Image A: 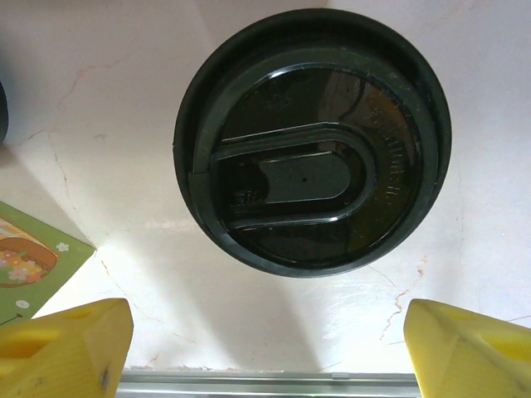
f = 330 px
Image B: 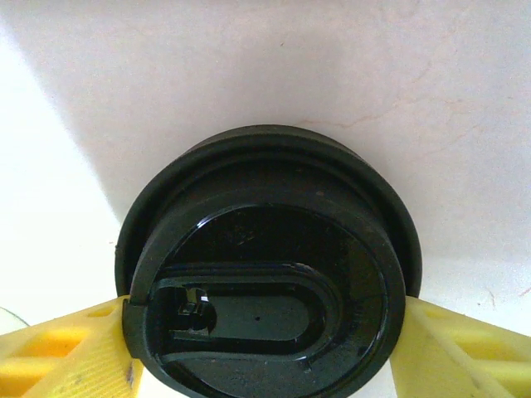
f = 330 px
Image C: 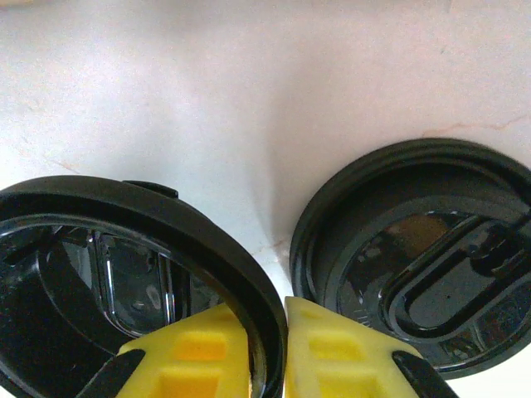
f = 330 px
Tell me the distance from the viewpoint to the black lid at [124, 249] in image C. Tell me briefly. 9.1 centimeters.
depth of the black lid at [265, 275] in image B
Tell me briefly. Around 7.9 centimeters.
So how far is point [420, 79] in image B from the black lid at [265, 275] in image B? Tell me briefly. 6.9 centimeters or so.
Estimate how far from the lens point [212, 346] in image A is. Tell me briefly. 29.1 centimeters from the camera.
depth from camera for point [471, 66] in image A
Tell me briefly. 19.1 centimeters.
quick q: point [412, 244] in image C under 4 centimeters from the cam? No
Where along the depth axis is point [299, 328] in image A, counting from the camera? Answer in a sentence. It's 27.7 centimeters away.
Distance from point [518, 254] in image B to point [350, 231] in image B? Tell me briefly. Roughly 7.2 centimeters in a straight line.
